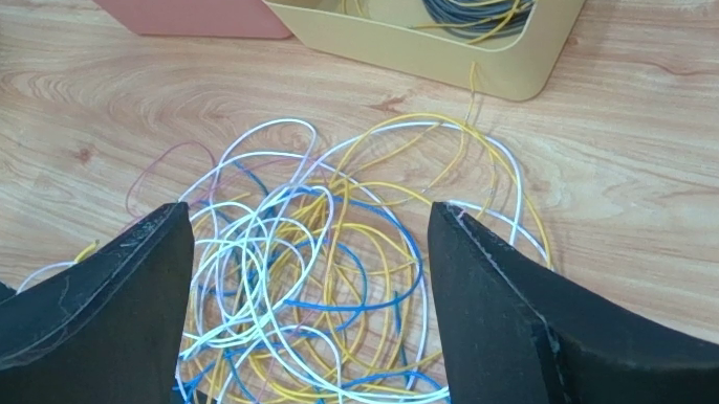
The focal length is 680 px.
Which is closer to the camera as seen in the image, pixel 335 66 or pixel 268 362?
pixel 268 362

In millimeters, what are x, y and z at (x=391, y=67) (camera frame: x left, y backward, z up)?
(-20, -427, 86)

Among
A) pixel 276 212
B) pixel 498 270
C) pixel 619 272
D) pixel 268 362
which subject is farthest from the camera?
pixel 276 212

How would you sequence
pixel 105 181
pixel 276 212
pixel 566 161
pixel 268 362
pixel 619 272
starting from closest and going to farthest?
pixel 619 272
pixel 566 161
pixel 268 362
pixel 276 212
pixel 105 181

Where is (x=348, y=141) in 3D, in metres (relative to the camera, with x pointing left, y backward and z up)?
(0.007, -0.425, 0.038)

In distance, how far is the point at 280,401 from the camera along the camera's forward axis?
1.235 feet

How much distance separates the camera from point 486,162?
38.4 cm

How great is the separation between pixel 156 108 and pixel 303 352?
0.784ft

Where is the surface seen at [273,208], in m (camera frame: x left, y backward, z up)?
(0.056, -0.433, -0.004)

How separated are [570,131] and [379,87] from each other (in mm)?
124

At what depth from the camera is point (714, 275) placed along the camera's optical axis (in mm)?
319

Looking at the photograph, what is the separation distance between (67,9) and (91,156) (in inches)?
7.40

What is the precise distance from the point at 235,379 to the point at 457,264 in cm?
30.5

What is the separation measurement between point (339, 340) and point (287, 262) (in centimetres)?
6.0

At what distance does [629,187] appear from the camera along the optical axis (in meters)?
0.348

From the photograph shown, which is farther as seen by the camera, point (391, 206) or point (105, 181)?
point (105, 181)

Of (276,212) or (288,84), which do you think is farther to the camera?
(288,84)

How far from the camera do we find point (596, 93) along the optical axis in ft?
1.220

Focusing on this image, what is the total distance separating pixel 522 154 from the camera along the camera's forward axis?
377mm

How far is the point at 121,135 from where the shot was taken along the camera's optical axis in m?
0.520

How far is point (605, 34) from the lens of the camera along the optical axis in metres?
0.382

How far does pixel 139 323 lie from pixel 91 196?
1.439 feet

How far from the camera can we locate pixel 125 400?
9.8cm
